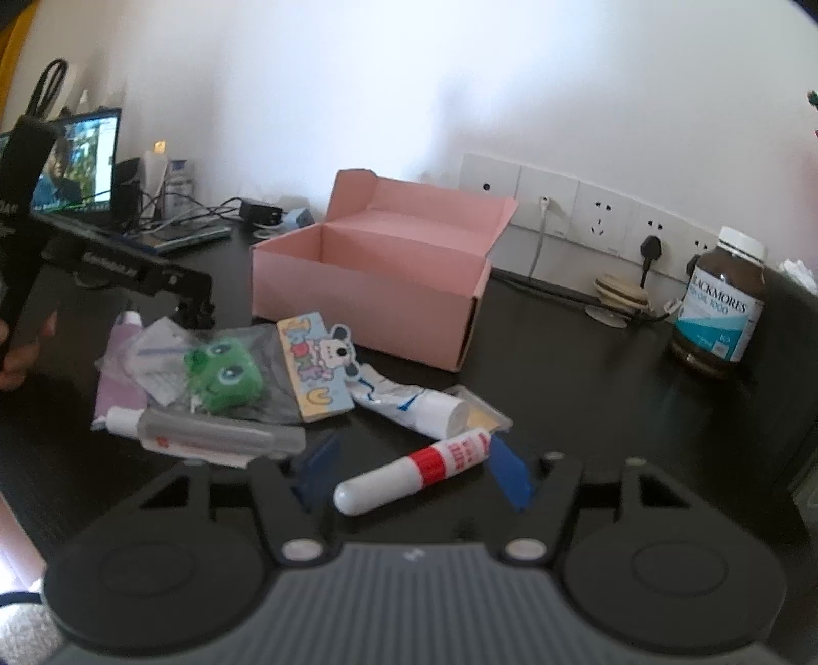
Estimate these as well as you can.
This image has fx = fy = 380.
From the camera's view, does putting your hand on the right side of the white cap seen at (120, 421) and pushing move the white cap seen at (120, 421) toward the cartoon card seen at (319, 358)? no
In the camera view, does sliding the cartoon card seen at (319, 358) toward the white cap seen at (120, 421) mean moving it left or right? left
